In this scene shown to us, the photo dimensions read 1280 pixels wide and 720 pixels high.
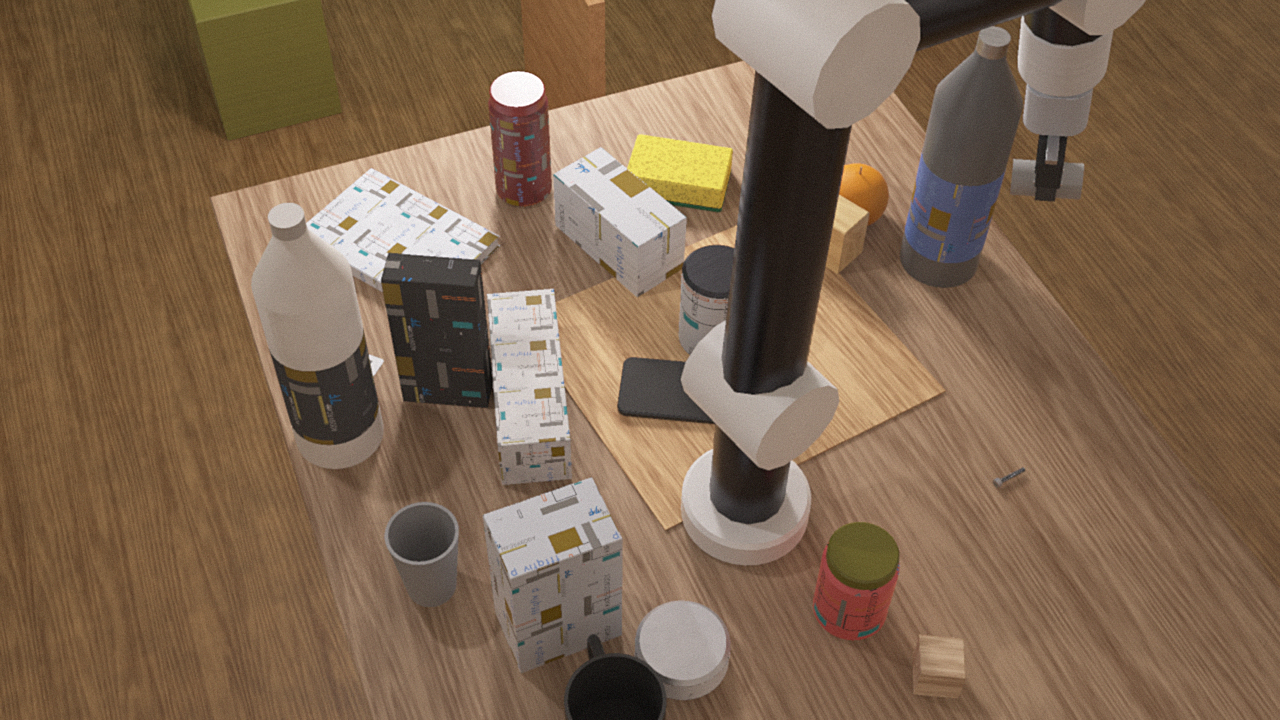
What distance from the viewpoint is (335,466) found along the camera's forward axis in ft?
4.714

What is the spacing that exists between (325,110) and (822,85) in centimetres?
236.3

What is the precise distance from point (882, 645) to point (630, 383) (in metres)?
0.374

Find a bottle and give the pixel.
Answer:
(317, 343)

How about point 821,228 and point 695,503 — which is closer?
point 821,228

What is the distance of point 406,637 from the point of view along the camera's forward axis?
1.323 metres

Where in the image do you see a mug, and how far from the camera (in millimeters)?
[614, 688], 1268 millimeters

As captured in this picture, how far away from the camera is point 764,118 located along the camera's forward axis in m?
1.000

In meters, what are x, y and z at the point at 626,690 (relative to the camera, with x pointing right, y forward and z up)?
(-0.012, 1.268, -0.289)

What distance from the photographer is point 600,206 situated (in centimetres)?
155.9

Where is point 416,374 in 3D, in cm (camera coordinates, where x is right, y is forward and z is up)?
(-22.4, 145.7, -1.5)

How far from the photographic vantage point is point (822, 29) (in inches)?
35.78

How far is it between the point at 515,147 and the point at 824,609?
0.622m

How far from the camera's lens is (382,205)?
1.651 m

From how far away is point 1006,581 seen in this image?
136.9 cm

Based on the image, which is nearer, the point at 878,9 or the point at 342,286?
the point at 878,9

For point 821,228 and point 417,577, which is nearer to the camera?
point 821,228

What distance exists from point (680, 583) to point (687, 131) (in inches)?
24.78

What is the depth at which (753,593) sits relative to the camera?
4.453 ft
